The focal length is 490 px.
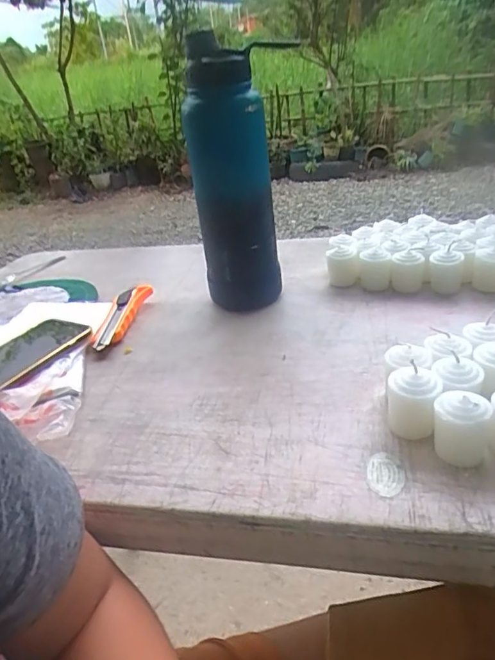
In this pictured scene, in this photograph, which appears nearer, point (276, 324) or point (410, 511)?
point (410, 511)

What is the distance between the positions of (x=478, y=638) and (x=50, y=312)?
1.863 feet

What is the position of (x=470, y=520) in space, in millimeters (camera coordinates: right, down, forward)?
(143, 122, 316)

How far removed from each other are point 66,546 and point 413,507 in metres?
0.22

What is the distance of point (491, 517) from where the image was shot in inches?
12.42

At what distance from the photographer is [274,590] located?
1065mm

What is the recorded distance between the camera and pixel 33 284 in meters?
0.74

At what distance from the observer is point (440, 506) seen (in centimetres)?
32.7

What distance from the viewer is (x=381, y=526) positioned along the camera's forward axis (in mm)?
321

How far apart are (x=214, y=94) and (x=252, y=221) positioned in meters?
0.14

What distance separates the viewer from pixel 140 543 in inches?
14.47

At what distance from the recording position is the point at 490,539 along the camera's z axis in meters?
0.31

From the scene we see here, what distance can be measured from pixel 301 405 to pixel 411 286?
26.6cm

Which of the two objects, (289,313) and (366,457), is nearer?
(366,457)

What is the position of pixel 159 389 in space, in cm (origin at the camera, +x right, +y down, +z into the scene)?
(-8.4, 5.7, 47.2)

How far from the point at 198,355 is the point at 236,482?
0.18 m

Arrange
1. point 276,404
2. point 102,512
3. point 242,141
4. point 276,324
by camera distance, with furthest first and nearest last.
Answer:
point 276,324 → point 242,141 → point 276,404 → point 102,512

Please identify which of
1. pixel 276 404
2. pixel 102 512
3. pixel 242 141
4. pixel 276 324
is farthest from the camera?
pixel 276 324

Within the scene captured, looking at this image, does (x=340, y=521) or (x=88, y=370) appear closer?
(x=340, y=521)

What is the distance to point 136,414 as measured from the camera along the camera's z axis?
1.455ft

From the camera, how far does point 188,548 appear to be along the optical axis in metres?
0.36

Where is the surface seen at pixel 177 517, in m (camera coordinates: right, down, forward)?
(-0.050, 0.134, 0.351)

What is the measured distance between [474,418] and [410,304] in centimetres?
25.9
